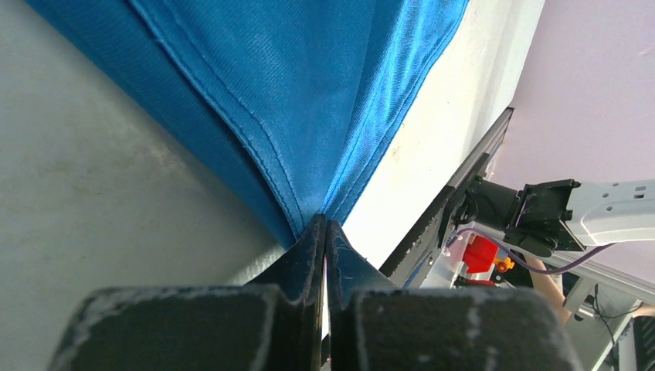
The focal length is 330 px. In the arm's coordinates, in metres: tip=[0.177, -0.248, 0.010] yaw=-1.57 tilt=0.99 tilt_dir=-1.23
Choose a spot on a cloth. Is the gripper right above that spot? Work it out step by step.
Cloth: pixel (278, 83)
Where the gripper would land: (314, 221)
Gap right in the picture: about -0.019 m
Gap up in the picture: about 0.068 m
Picture right, in the arm's axes = (cos(yaw), sin(yaw)) = (cos(-1.57), sin(-1.57)) = (0.001, -1.000)
Picture up, in the arm's axes = (-sin(yaw), cos(yaw)) = (1.000, 0.001)
Move = gap right * picture right + gap up * picture up = -0.019 * (0.001, -1.000) + 0.068 * (1.000, 0.001) = (0.068, 0.019) m
New position = tip + move = (0.177, -0.248) + (0.068, 0.019) = (0.245, -0.229) m
Length of the move = sqrt(0.068^2 + 0.019^2) = 0.071 m
Lined up (within 0.02 m)? 0.071 >= 0.02, so no
